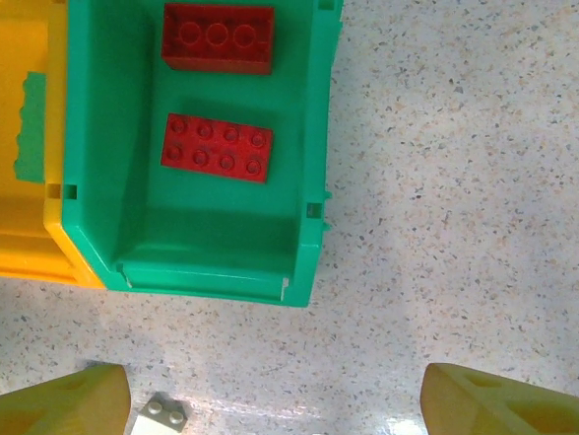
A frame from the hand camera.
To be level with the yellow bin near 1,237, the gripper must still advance 15.9cm.
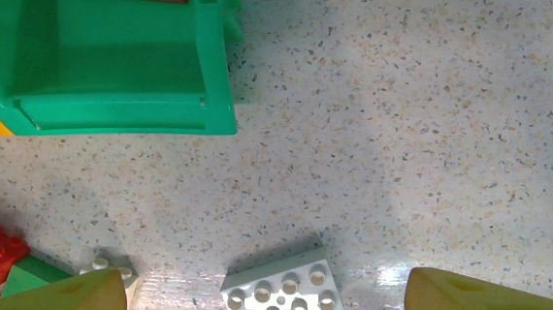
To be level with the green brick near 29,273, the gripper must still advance 10.3cm.
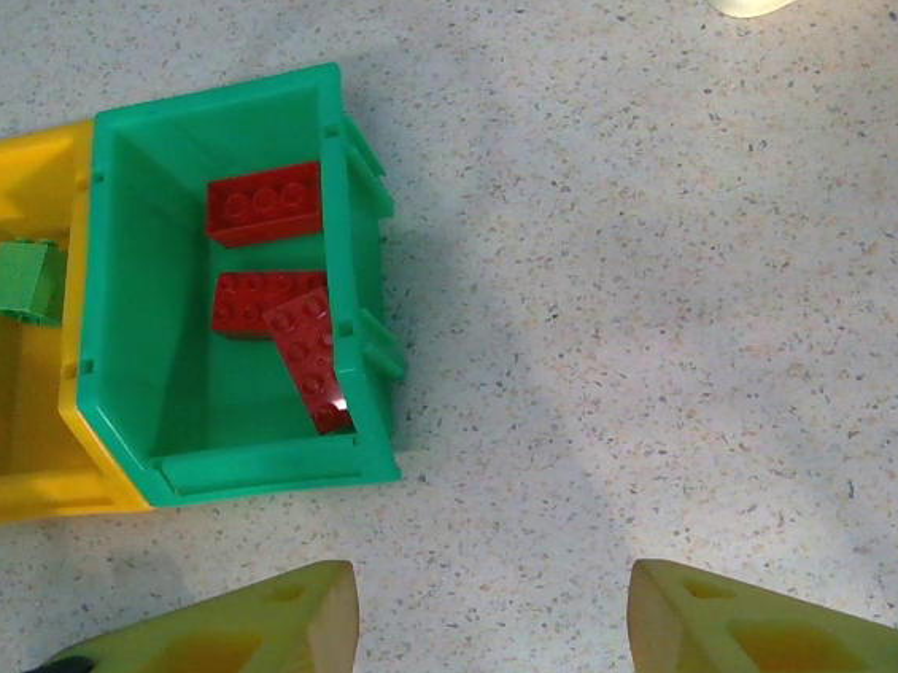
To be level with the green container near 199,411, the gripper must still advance 20.4cm.
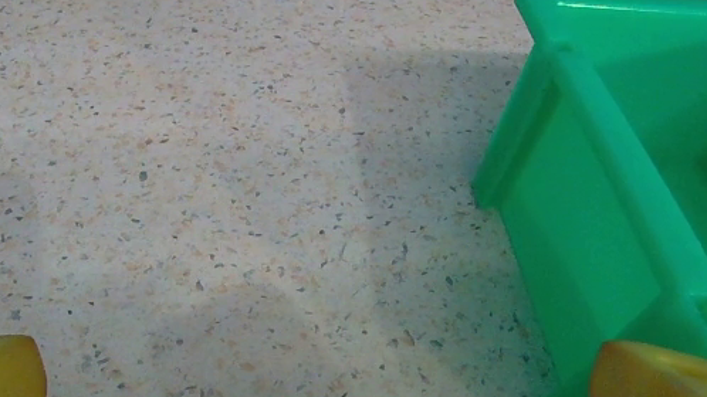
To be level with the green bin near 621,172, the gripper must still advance 5.5cm.
